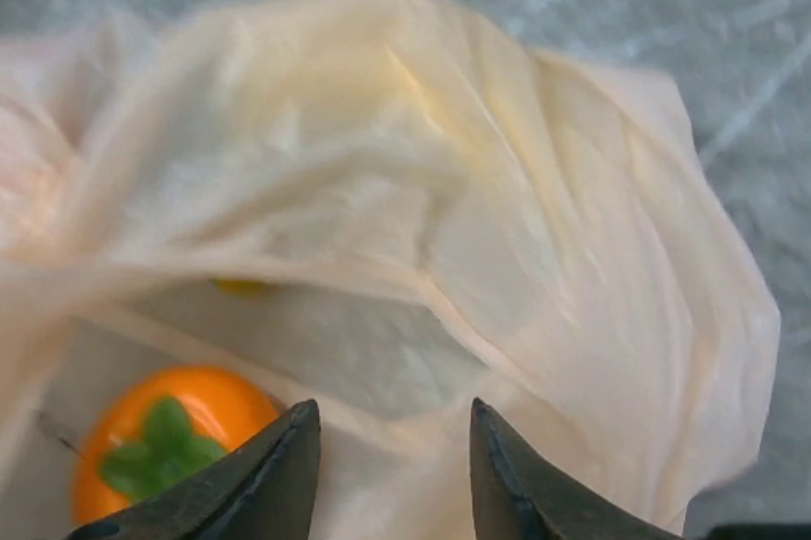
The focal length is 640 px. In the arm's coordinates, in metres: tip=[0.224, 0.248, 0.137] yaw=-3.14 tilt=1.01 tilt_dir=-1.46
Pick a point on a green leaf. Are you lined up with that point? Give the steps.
Green leaf: at (166, 424)
Spot straight below the gripper: (455, 422)
Offset right in the image ≈ -0.106 m
Offset up in the image ≈ -0.001 m
Image right, in the arm's axes = (cos(yaw), sin(yaw)) = (cos(-3.14), sin(-3.14)) = (-1.000, -0.002)
Image up, in the arm's axes = (-sin(yaw), cos(yaw)) = (0.002, -1.000)
Move = offset right × image right + offset up × image up = -0.106 × (-1.000, -0.002) + (-0.001) × (0.002, -1.000) = (0.106, 0.001) m
Goal = tip + move = (0.224, 0.248) + (0.106, 0.001) = (0.330, 0.249) m
Distance to move = √(0.106² + 0.001²) = 0.106 m
Lined up (within 0.02 m)? 0.106 ≥ 0.02, so no
